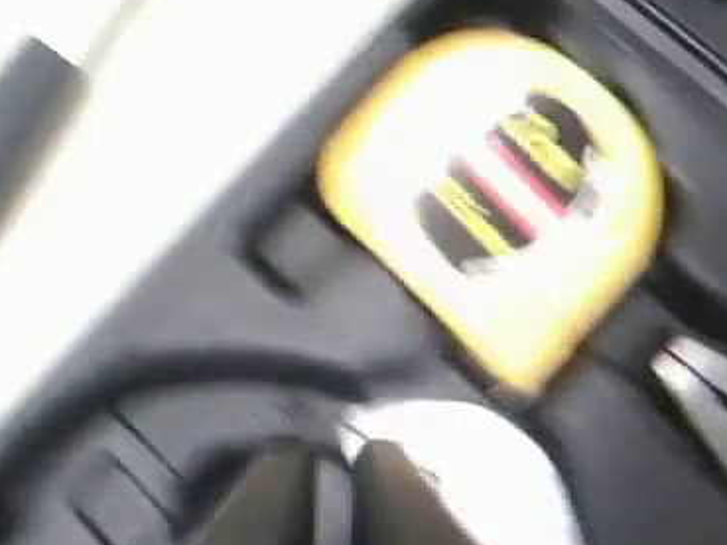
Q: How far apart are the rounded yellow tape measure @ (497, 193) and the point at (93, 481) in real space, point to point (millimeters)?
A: About 103mm.
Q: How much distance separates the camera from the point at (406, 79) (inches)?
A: About 8.2in.
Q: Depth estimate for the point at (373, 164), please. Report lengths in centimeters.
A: About 20.1cm.
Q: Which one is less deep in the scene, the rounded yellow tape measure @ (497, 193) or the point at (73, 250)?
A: The rounded yellow tape measure @ (497, 193).
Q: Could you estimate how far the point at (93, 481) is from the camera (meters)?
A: About 0.203m.
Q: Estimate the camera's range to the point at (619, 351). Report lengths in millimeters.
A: About 197mm.
